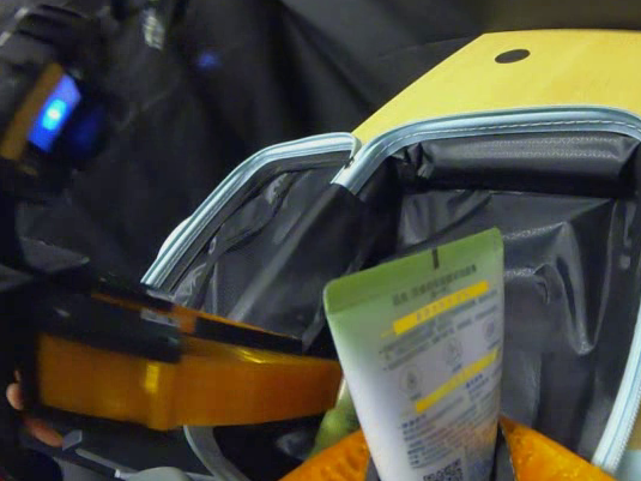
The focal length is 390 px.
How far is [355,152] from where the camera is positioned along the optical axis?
351 millimetres

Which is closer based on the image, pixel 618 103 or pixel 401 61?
pixel 618 103

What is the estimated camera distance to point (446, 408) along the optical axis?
83mm

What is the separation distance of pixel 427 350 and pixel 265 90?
821 mm

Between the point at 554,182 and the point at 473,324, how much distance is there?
21.9 cm

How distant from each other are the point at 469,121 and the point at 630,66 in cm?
31.3

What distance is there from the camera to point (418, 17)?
616 mm

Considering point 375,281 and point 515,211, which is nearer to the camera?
point 375,281

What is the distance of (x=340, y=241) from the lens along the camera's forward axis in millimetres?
295

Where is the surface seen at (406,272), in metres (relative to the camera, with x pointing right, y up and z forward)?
(0.017, -0.007, 0.076)

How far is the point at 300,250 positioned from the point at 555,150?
0.203m

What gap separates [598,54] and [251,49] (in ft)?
2.181

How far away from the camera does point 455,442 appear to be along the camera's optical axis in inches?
3.33

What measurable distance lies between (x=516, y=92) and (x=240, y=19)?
60.9cm

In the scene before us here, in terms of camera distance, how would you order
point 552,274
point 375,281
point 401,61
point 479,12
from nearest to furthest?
point 375,281 → point 552,274 → point 479,12 → point 401,61

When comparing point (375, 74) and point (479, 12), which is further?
point (375, 74)

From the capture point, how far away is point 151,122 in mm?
752

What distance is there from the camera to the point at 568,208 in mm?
232

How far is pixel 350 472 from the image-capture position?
0.100 m

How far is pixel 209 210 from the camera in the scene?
44.3cm

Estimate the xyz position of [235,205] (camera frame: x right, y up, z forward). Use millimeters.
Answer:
(-103, 46, 452)

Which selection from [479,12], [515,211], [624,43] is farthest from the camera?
[479,12]

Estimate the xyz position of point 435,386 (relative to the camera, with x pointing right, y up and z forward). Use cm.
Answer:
(2.5, -3.9, 8.1)
